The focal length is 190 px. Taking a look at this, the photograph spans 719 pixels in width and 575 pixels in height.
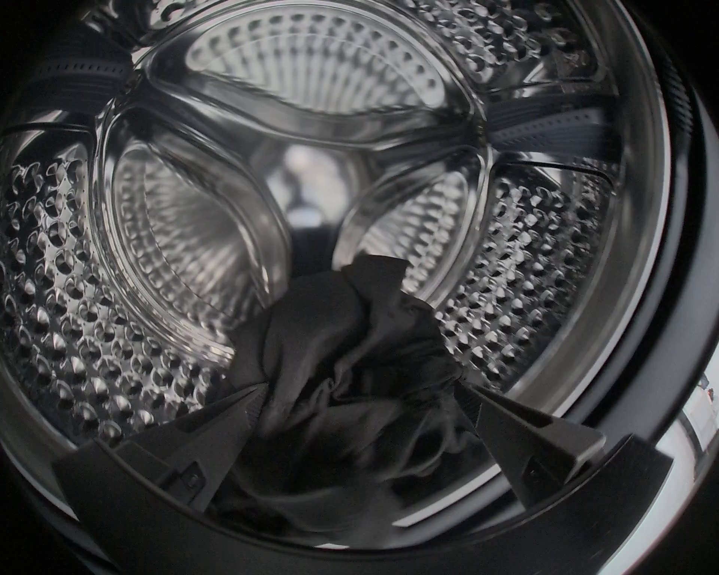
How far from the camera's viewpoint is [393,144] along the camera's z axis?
15.9cm

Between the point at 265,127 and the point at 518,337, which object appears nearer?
the point at 265,127

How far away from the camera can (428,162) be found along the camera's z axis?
186mm

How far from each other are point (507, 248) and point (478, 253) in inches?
1.89

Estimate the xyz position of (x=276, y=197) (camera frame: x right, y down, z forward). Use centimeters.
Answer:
(-6.8, -7.5, 14.6)

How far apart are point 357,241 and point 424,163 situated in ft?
0.38

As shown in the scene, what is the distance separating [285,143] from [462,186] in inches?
9.00

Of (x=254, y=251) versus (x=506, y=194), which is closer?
(x=254, y=251)

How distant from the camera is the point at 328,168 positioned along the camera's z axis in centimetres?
14.9

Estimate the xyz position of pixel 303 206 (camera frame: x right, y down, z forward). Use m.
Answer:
(-0.047, -0.070, 0.155)

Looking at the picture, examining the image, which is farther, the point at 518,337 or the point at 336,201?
the point at 518,337

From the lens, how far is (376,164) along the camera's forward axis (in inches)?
6.29

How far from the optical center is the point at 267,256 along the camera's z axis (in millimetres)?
164

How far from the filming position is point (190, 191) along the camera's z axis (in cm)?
12.7

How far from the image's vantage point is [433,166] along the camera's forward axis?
0.633ft

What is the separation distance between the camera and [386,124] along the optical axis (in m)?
0.15

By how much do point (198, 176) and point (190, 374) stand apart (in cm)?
22.7
